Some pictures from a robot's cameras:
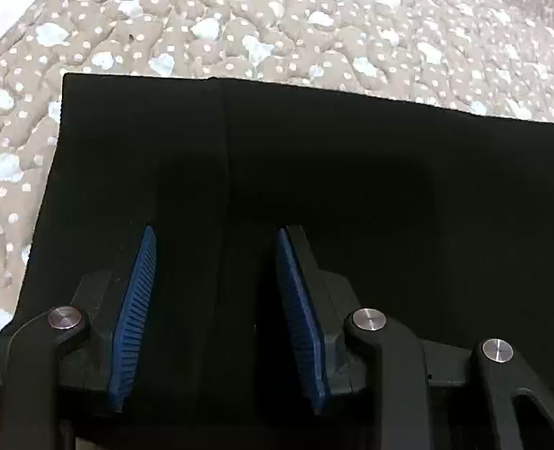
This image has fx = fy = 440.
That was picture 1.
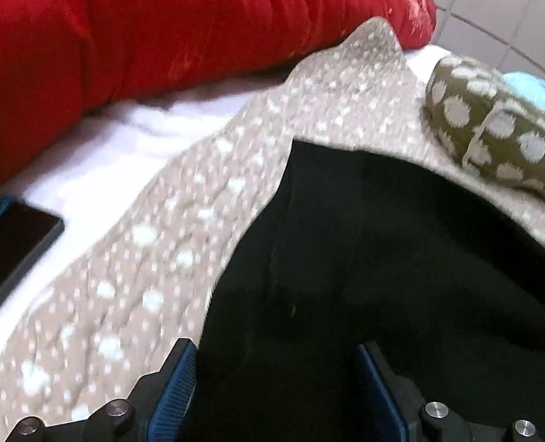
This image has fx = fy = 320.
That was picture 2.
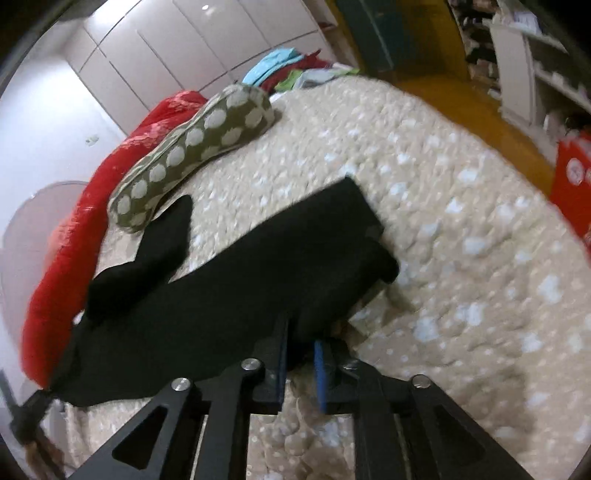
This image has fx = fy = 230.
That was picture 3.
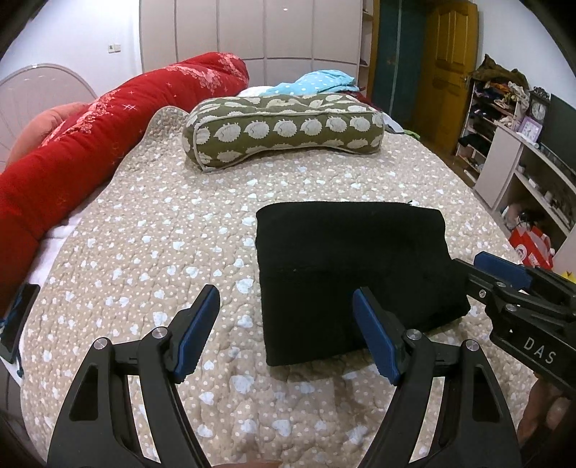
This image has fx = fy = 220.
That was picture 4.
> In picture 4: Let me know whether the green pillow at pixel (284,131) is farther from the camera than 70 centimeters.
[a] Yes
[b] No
[b] No
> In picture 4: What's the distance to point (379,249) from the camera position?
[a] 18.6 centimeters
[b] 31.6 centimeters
[a] 18.6 centimeters
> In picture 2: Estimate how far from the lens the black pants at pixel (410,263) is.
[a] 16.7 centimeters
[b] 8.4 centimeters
[a] 16.7 centimeters
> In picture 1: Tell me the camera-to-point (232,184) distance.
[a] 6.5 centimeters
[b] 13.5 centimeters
[b] 13.5 centimeters
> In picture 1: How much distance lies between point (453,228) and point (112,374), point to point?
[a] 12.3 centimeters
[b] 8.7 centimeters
[a] 12.3 centimeters
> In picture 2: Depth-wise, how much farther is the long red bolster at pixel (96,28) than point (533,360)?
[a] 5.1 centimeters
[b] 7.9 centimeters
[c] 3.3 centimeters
[a] 5.1 centimeters
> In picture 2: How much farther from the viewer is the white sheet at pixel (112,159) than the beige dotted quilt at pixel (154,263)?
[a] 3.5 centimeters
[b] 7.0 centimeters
[b] 7.0 centimeters
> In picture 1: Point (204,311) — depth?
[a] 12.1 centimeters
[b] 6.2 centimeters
[a] 12.1 centimeters
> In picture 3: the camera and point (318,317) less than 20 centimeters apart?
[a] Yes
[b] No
[a] Yes
